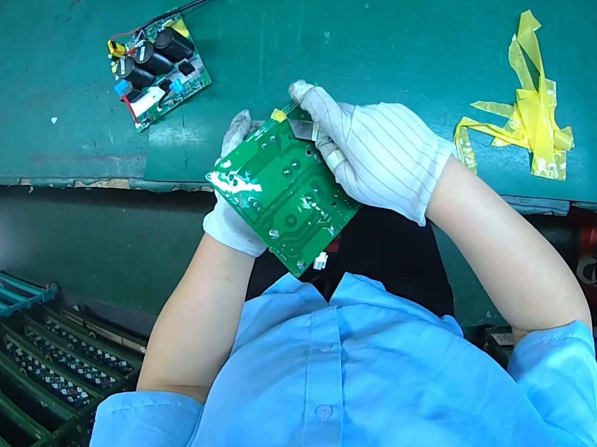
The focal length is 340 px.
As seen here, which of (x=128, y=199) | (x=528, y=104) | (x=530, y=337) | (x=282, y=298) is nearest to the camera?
(x=530, y=337)

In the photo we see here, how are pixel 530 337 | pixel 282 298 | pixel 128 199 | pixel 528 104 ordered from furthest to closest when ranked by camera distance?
pixel 128 199 → pixel 282 298 → pixel 528 104 → pixel 530 337

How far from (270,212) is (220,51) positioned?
0.230m

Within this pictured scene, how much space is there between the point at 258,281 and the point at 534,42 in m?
0.538

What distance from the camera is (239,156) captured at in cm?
27.1

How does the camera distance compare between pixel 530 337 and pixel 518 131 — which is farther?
pixel 518 131

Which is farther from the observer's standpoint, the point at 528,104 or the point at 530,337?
the point at 528,104

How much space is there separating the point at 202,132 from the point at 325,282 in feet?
0.851

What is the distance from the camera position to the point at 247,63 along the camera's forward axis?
36.6cm

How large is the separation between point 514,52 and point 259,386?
1.512 feet

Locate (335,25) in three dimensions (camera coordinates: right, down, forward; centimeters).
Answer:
(4.7, -23.0, 34.4)

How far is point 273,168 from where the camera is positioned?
284mm

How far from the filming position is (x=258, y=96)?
1.211 ft

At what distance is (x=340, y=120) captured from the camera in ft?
0.805

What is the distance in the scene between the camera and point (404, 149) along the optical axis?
245 millimetres

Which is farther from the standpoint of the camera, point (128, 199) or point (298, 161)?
point (128, 199)

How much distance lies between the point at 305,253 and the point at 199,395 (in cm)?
18.2

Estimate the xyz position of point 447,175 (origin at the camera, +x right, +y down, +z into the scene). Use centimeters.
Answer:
(11.6, -3.6, 24.2)

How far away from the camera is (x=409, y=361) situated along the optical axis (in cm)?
26.0

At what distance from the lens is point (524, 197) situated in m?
0.337

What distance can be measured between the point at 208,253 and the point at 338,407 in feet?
0.617

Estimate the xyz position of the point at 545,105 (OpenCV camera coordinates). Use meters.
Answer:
(0.296, -0.135, 0.302)

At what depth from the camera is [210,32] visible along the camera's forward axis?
0.368m
